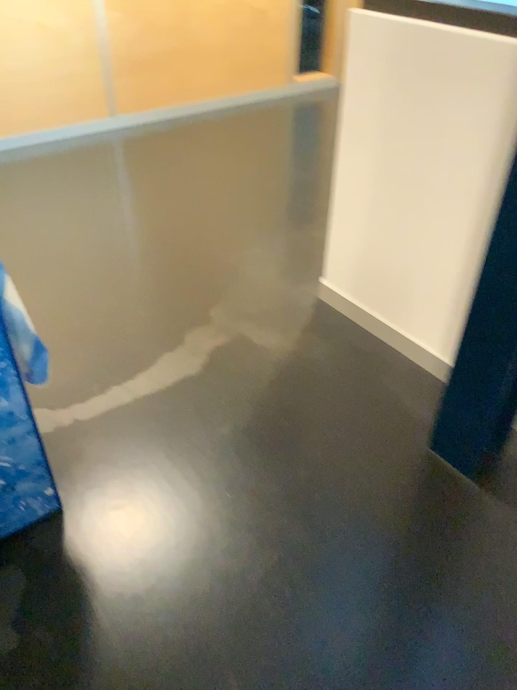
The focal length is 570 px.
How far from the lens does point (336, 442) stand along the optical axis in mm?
1790

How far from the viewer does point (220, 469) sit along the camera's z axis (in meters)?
1.69

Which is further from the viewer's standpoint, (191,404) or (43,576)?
(191,404)

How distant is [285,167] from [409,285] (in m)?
1.93

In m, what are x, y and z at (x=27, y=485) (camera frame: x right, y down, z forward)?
(-0.57, 0.37, 1.42)

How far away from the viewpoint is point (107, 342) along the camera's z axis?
217 cm

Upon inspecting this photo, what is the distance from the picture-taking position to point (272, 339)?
7.27ft

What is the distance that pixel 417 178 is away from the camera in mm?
1823

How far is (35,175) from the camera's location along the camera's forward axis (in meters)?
3.56

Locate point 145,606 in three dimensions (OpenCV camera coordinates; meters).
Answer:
(-0.27, 0.64, 1.35)

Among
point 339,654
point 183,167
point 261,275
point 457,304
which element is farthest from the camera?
point 183,167

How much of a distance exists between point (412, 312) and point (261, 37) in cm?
330

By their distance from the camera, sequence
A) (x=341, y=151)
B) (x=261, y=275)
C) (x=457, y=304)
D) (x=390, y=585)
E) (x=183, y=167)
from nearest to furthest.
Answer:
(x=390, y=585)
(x=457, y=304)
(x=341, y=151)
(x=261, y=275)
(x=183, y=167)

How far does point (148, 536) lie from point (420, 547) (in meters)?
0.71

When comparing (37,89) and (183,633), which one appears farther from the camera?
(37,89)

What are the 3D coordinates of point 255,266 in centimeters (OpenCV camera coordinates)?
(-1, -33, 267)

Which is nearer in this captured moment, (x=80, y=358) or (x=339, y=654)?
(x=339, y=654)

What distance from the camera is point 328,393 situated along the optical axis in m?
1.97

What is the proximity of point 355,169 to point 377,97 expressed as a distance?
0.26m

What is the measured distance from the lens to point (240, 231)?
2.96m

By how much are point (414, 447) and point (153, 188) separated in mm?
2313

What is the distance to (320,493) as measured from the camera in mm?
1630

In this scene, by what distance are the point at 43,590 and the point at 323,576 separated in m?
0.68
